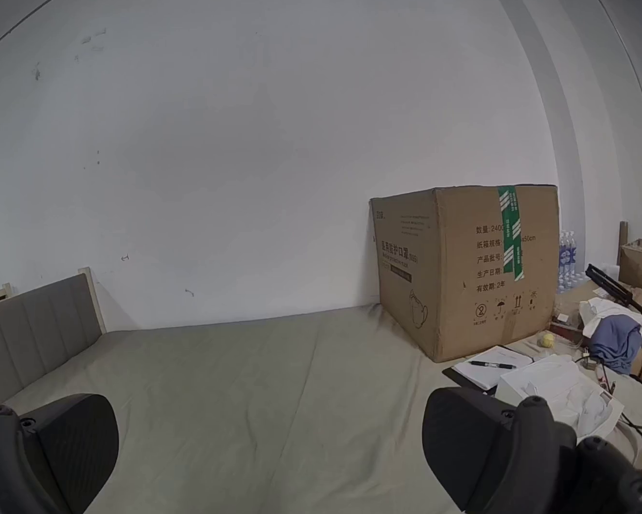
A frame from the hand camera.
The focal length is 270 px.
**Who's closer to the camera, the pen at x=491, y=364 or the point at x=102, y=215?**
the pen at x=491, y=364

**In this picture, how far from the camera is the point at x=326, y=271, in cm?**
130.0 centimetres

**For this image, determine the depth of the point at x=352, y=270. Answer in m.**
1.315 metres

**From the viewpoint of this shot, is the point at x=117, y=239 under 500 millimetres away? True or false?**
false

